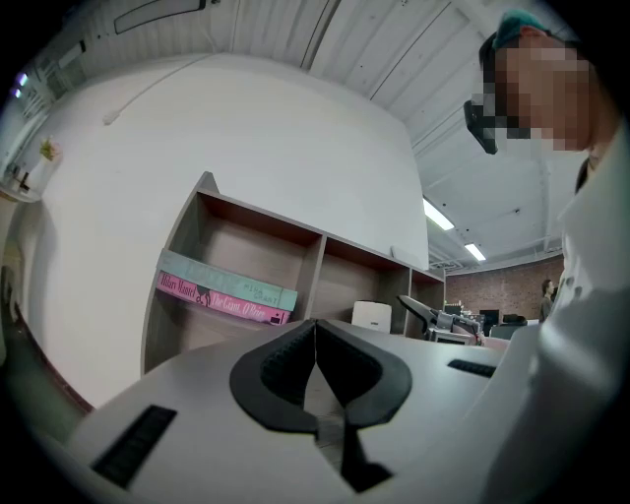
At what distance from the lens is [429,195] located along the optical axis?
6.589 feet

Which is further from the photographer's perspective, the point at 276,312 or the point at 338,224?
the point at 338,224

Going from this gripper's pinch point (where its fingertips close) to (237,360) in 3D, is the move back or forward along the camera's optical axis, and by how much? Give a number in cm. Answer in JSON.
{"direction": "back", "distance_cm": 5.5}

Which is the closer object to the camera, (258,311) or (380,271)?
(258,311)

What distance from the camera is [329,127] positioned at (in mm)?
653

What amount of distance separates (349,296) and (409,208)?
0.612 m

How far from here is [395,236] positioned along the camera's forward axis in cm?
62.3

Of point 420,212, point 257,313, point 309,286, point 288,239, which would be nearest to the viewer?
point 257,313

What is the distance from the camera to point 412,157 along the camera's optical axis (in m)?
0.932

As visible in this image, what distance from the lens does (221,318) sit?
335 mm

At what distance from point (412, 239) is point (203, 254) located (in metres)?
0.862

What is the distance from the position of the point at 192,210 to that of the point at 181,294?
184mm

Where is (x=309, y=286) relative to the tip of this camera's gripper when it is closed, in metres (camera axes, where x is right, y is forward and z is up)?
(-0.021, 0.205, -0.025)

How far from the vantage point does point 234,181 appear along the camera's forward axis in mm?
429

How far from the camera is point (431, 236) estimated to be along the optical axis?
120.26 inches

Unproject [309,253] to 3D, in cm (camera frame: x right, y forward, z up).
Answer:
(-1.6, 39.7, -0.8)

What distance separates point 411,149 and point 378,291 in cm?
126.1

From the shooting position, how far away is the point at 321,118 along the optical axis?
0.656 meters

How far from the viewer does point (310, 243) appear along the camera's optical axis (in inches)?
16.44

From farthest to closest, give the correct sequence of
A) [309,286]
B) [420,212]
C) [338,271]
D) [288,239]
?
1. [420,212]
2. [338,271]
3. [288,239]
4. [309,286]

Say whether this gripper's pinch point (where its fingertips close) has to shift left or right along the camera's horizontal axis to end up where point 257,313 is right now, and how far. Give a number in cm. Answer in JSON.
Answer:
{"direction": "left", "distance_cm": 10.6}

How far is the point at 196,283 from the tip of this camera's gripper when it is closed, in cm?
22.5

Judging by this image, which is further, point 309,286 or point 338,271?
point 338,271

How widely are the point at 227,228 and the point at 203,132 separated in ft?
1.514

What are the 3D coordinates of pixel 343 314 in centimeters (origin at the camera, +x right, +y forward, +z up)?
(8.9, 45.6, -20.8)

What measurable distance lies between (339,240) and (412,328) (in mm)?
564

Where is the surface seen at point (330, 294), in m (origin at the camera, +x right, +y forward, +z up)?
(0.046, 0.458, -0.140)
